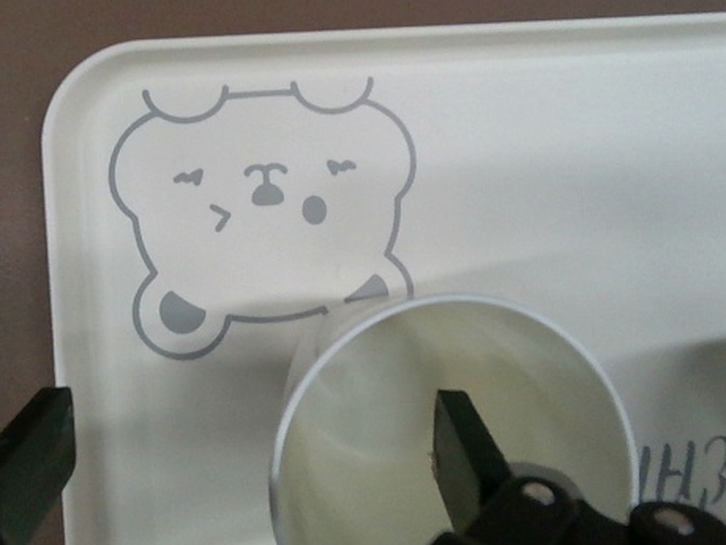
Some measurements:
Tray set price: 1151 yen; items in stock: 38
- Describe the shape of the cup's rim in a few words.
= Round, like a circle
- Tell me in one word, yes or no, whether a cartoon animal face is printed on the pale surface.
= Yes
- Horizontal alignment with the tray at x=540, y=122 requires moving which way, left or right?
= right
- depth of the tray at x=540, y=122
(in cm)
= 21.6
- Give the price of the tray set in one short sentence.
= The tray set costs 1151 yen.
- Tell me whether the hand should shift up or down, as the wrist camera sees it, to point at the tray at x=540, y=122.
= up
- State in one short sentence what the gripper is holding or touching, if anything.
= The gripper's jaws are open, with one over the cup, and it doesn't appear to be holding anything.
